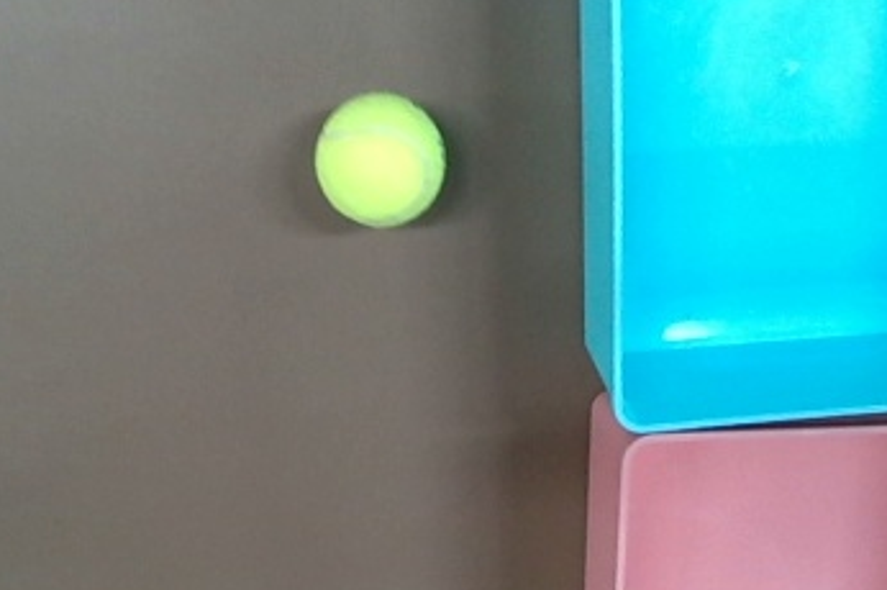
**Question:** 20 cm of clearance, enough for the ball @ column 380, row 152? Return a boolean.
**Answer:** True

